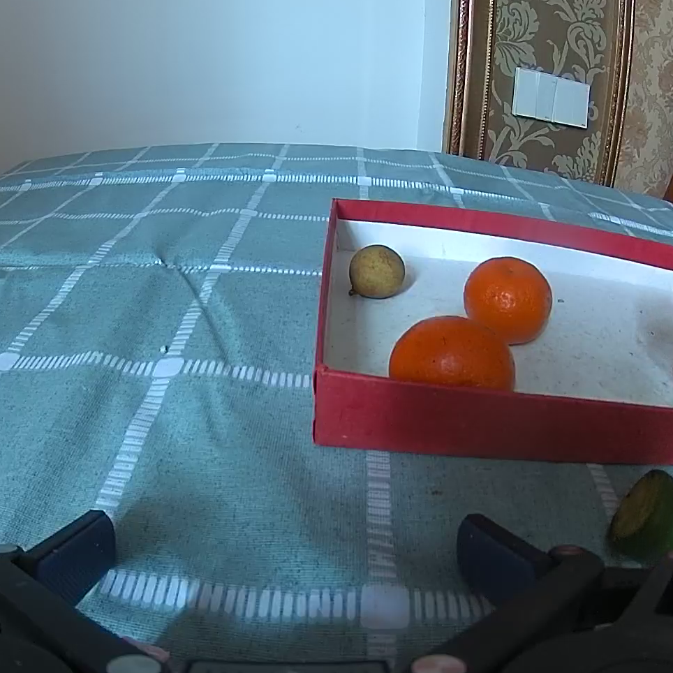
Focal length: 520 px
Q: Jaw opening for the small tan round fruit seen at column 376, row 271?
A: 2.9 cm
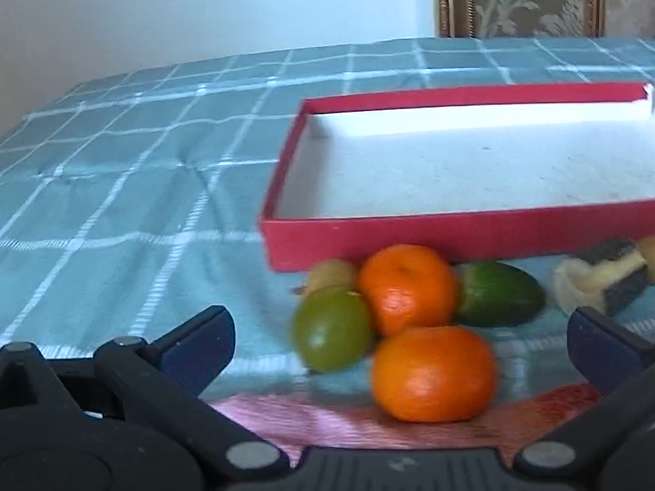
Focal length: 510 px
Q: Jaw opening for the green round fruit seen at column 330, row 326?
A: 3.3 cm
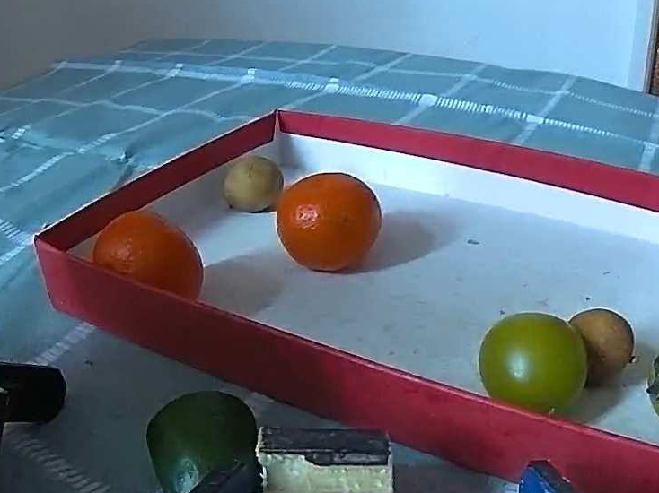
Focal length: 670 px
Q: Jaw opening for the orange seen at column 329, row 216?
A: 4.4 cm
